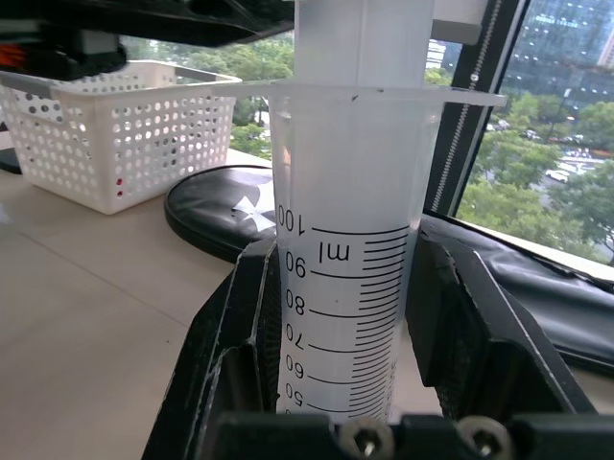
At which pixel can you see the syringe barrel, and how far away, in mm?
(349, 193), 76 mm

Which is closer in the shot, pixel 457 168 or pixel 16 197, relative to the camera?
pixel 16 197

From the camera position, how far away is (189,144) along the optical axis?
0.462m

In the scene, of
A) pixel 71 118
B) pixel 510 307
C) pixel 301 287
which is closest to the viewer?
pixel 510 307

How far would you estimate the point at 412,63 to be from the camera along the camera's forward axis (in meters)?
0.074

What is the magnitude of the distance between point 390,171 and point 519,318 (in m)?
0.035

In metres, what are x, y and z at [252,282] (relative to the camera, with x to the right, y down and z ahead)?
(-0.010, 0.010, 0.073)

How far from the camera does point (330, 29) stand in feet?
0.230

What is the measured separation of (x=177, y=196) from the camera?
409mm

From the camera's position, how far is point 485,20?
0.517m

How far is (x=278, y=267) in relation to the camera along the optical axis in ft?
0.290

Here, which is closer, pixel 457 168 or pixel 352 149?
pixel 352 149

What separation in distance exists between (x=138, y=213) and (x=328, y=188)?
0.381 m

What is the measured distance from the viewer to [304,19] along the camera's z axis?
7.1cm

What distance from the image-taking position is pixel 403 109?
0.234 ft

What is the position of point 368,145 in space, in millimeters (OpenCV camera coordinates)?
(13, -16, 73)

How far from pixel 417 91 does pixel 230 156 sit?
0.509 meters
